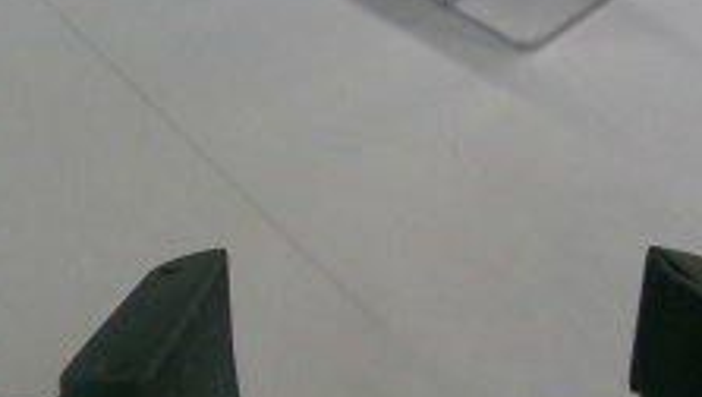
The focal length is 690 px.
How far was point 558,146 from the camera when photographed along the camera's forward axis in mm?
222

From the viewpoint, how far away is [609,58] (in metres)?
0.25

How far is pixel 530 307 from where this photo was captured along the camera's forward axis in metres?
0.18

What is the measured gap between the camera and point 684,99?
0.762ft

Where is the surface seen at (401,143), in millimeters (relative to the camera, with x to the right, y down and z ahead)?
(17, -18, 228)

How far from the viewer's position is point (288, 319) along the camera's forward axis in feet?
0.61

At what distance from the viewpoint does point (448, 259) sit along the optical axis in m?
0.20

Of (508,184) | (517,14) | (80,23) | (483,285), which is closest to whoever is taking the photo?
(483,285)

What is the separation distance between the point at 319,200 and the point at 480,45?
0.303 ft

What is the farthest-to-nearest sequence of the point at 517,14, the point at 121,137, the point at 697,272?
the point at 517,14 > the point at 121,137 > the point at 697,272

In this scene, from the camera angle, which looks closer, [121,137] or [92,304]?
[92,304]

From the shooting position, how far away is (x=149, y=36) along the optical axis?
0.28m

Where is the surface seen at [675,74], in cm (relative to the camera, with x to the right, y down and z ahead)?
(11.4, -4.3, 24.0)

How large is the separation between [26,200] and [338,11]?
136mm

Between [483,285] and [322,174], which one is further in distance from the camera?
[322,174]

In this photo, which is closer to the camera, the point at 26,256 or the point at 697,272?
the point at 697,272

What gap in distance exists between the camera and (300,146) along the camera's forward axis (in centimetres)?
23.1

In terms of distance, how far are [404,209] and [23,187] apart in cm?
12.5

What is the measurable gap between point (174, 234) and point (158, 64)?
8.5cm

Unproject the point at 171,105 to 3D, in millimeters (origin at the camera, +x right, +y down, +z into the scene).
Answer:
(-64, -33, 250)

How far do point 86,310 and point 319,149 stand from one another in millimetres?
88

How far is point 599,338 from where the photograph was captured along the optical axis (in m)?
0.18

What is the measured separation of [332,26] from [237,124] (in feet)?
0.20
